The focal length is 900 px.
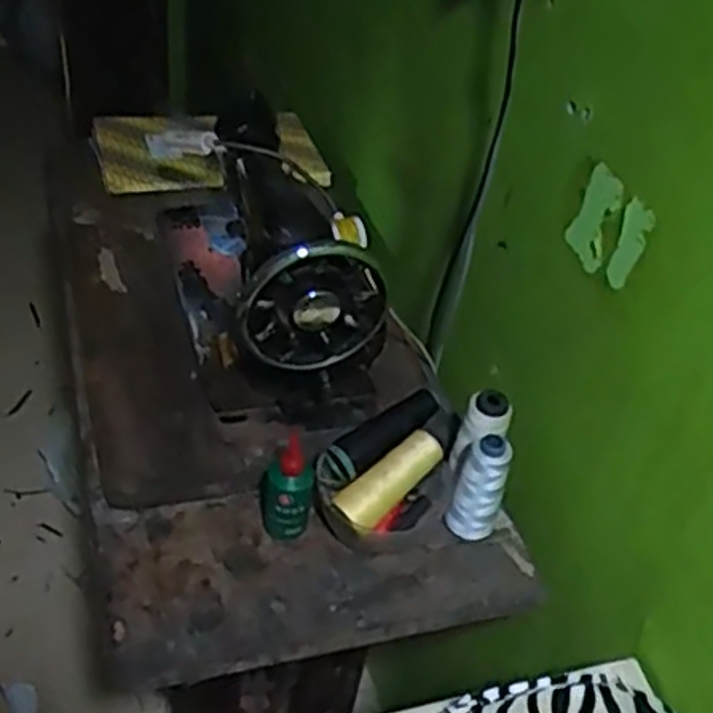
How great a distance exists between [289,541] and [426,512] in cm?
13.0

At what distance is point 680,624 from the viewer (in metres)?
0.730

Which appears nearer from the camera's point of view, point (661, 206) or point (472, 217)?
point (661, 206)

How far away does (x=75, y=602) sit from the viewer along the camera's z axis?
5.287ft

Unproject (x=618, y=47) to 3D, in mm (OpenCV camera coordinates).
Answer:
(210, -249, 741)

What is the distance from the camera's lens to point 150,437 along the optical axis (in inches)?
36.27

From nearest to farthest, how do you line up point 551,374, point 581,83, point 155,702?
point 581,83, point 551,374, point 155,702

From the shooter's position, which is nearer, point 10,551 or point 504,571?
point 504,571

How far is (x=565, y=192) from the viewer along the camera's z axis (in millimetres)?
822

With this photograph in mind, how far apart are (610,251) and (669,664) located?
0.342 meters

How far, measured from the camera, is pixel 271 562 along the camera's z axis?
81.8 cm

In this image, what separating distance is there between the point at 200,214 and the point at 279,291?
0.457m

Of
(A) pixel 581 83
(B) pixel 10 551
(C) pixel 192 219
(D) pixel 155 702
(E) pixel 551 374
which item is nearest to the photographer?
(A) pixel 581 83

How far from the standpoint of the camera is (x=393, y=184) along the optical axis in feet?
4.377

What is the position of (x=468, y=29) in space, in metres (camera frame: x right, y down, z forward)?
(0.123, -0.362, 1.012)

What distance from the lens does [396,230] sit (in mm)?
1358

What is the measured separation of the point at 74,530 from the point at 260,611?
1070 millimetres

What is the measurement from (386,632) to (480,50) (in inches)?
23.43

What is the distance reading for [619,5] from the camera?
73.3cm

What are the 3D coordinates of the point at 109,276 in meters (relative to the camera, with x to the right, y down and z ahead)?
(-0.291, -0.094, 1.052)

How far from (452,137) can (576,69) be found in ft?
1.112

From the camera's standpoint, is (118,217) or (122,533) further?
(118,217)

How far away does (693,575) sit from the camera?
2.338 feet
